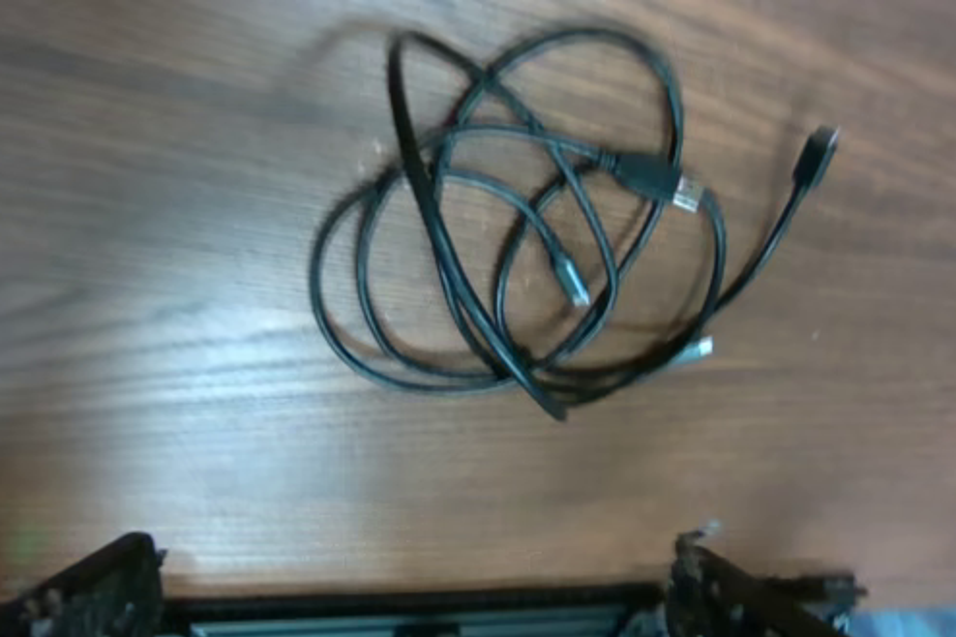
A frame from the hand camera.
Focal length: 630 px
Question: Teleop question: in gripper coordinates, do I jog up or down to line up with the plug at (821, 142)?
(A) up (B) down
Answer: (A) up

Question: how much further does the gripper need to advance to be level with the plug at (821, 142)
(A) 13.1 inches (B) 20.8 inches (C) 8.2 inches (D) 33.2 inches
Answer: (C) 8.2 inches

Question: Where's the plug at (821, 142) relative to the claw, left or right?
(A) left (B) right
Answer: (B) right

